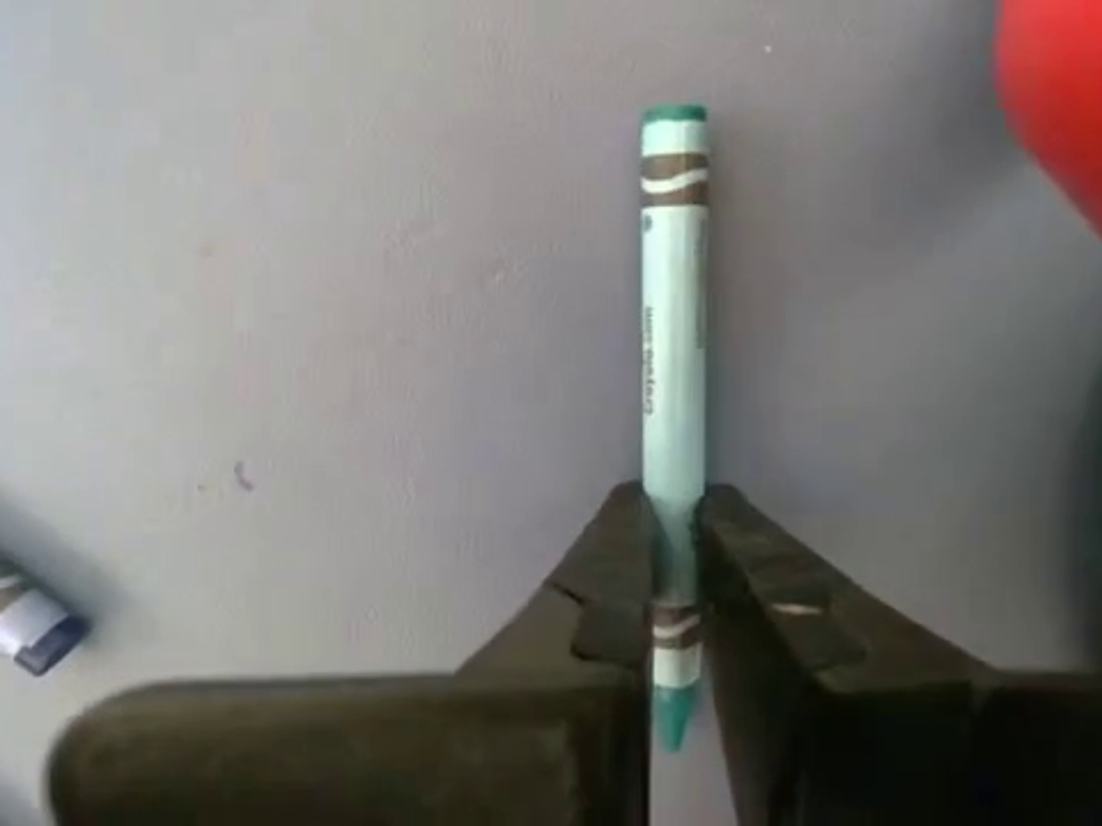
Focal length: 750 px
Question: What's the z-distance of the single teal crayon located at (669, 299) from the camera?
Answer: 9.2 cm

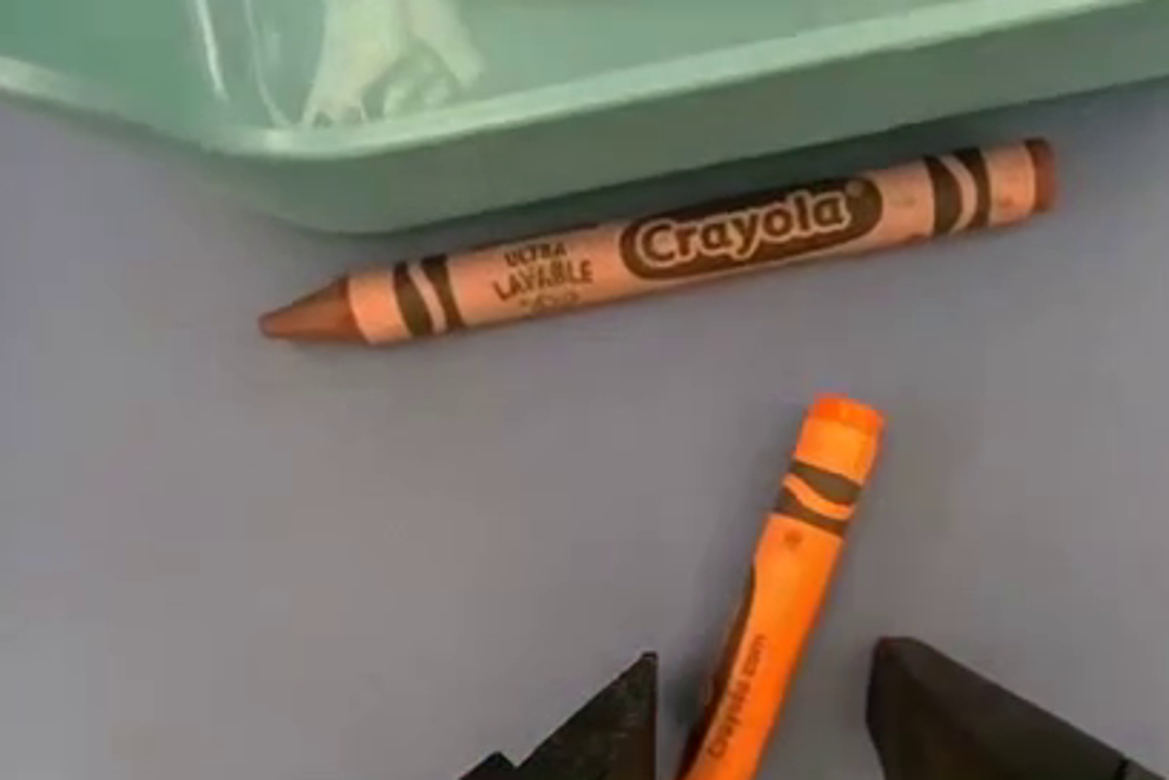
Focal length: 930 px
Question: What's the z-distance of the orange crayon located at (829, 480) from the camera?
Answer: 9.7 cm

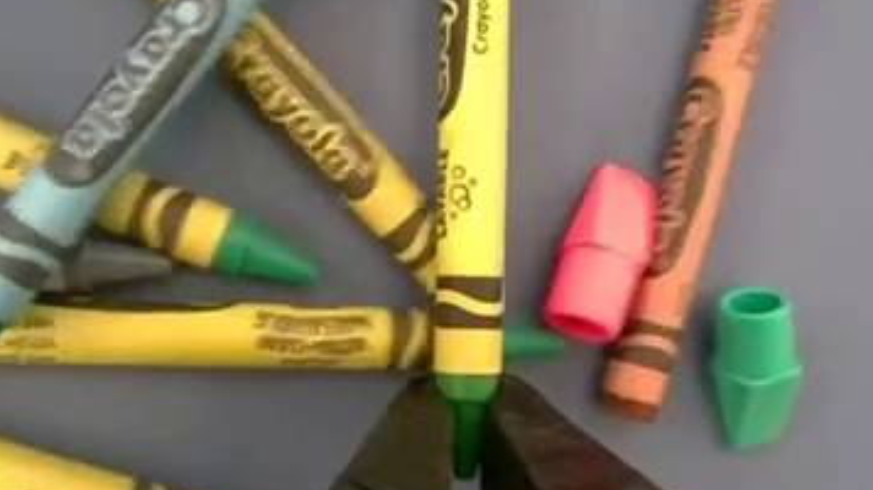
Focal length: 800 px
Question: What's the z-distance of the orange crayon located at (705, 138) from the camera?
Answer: 11.0 cm

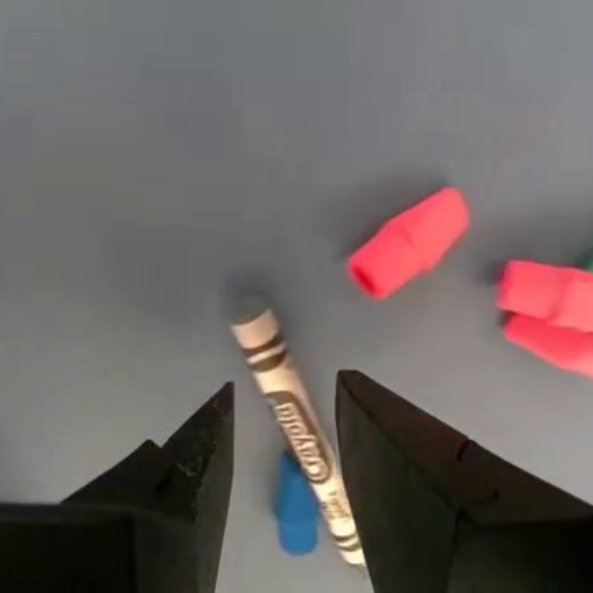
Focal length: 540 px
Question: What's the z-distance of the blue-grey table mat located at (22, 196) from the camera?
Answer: 10.3 cm

